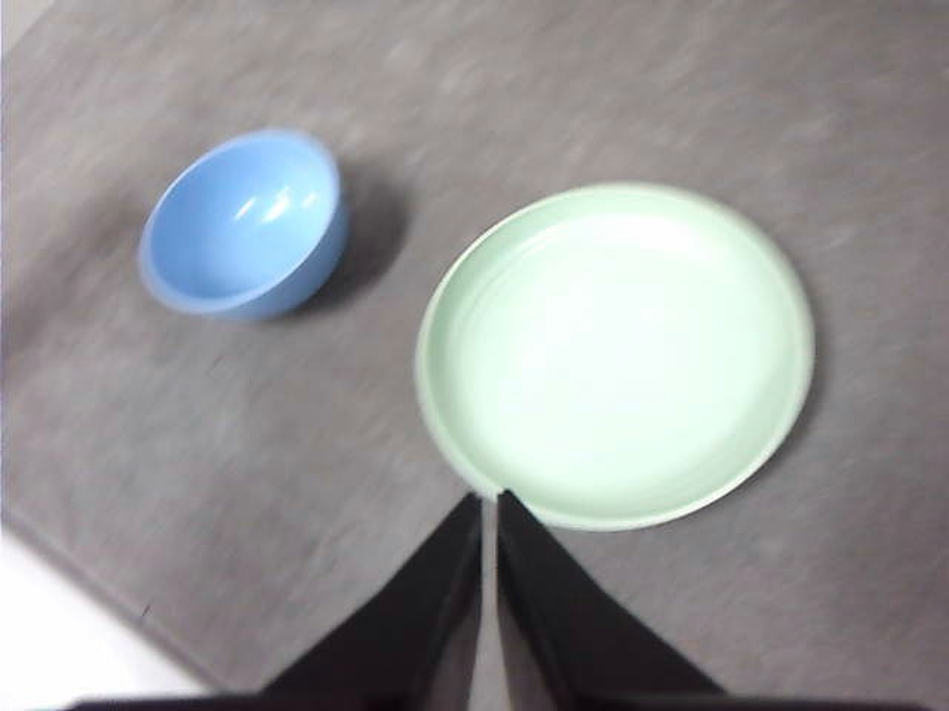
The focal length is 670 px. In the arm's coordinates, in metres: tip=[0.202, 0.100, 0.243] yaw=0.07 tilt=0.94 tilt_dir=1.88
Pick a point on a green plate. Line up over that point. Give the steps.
Green plate: at (616, 353)
Going straight down, the gripper lands at: (630, 656)
Offset right in the image ≈ 0.009 m (measured in the arm's xy plane; from this camera angle, the point appears left of the landing spot)
Offset up in the image ≈ 0.151 m
Image right, in the arm's axes = (cos(yaw), sin(yaw)) = (cos(0.07), sin(0.07)) = (0.998, 0.070)
Image up, in the arm's axes = (-sin(yaw), cos(yaw)) = (-0.070, 0.998)
Move = offset right · image right + offset up · image up = 0.009 · (0.998, 0.070) + 0.151 · (-0.070, 0.998) = (-0.002, 0.151) m
New position = tip + move = (0.202, 0.100) + (-0.002, 0.151) = (0.200, 0.251) m
Distance to move = √((-0.002)² + 0.151²) = 0.151 m
Lined up to begin with (within 0.02 m)? 0.151 ≥ 0.02, so no
